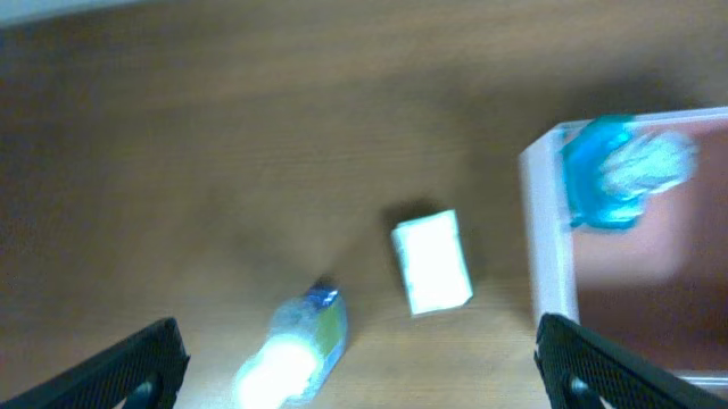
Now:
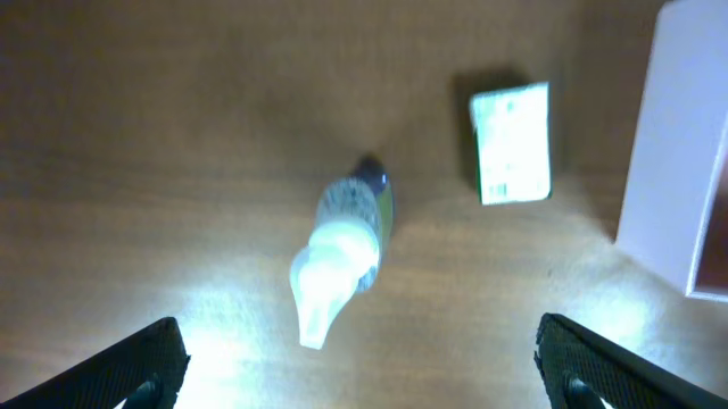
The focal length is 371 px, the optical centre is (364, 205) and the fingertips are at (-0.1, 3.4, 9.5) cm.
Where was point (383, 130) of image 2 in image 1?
[332, 254]
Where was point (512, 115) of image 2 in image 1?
[425, 239]
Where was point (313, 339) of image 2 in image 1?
out of view
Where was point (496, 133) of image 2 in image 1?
[415, 255]
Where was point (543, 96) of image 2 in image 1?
[449, 221]
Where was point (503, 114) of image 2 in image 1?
[418, 239]
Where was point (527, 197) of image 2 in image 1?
[448, 305]
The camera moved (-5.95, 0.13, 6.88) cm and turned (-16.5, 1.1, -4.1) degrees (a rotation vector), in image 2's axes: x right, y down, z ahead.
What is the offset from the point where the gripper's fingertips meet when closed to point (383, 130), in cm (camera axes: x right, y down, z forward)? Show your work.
In image 1: (332, 254)
Lens distortion: small
With the camera's turn undone = (332, 254) rotated by (16.5, -1.1, 4.1) degrees = (325, 144)
Disparity in x = 325 − 383 = -58 px
Pixels from centre = 325 − 364 = -39 px
Depth = (focal length × move right − pixels from centre × move ahead) / disparity = (371 × (-5.95) − (-39) × 6.88) / (-58) = (-2207.45 − (-268.32)) / (-58) = -1939.13 / (-58) = 33.4 cm
Right of the camera = (x − centre x) × depth / focal length = (383 − 364) × 33.4 / 371 = 1.7 cm
Down from the camera = (y − centre y) × depth / focal length = (130 − 205) × 33.4 / 371 = -6.8 cm
From the fingertips = (right, down, depth) − fingertips = (1.7, -6.8, 33.4) − (-0.1, 3.4, 9.5) = (1.8, -10.2, 23.9) cm
Would the fingertips close on that exact spot? no
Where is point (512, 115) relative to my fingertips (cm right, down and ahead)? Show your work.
In image 1: (425, 239)
Lens distortion: small
With the camera's turn undone = (425, 239) rotated by (16.5, -1.1, 4.1) degrees = (420, 135)
Disparity in x = 420 − 512 = -92 px
Pixels from centre = 420 − 364 = 56 px
Depth = (focal length × move right − pixels from centre × move ahead) / disparity = (371 × (-5.95) − 56 × 6.88) / (-92) = (-2207.45 − 385.28) / (-92) = -2592.73 / (-92) = 28.2 cm
Right of the camera = (x − centre x) × depth / focal length = (512 − 364) × 28.2 / 371 = 11.2 cm
Down from the camera = (y − centre y) × depth / focal length = (115 − 205) × 28.2 / 371 = -6.8 cm
From the fingertips = (right, down, depth) − fingertips = (11.2, -6.8, 28.2) − (-0.1, 3.4, 9.5) = (11.3, -10.2, 18.7) cm
Would the fingertips close on that exact spot? no
